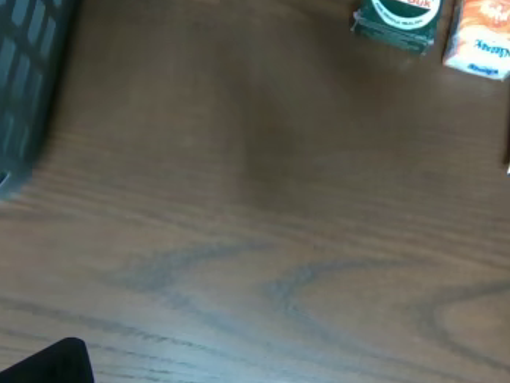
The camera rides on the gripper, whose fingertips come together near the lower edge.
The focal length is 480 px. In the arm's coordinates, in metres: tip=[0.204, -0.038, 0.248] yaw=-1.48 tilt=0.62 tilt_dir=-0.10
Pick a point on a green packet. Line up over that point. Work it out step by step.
Green packet: pixel (396, 16)
Going straight down, the gripper lands at: (267, 299)
Gap right in the image ≈ 0.089 m
Gap up in the image ≈ 0.211 m
Image right, in the arm's axes = (cos(yaw), sin(yaw)) = (cos(-1.48), sin(-1.48)) = (0.091, -0.996)
Image up, in the arm's axes = (-sin(yaw), cos(yaw)) = (0.996, 0.091)
Move = gap right × image right + gap up × image up = 0.089 × (0.091, -0.996) + 0.211 × (0.996, 0.091) = (0.218, -0.069) m
Goal = tip + move = (0.204, -0.038) + (0.218, -0.069) = (0.422, -0.107) m
Length of the move = √(0.218² + (-0.069)²) = 0.229 m
Lined up to begin with (within 0.02 m)? 0.229 ≥ 0.02, so no
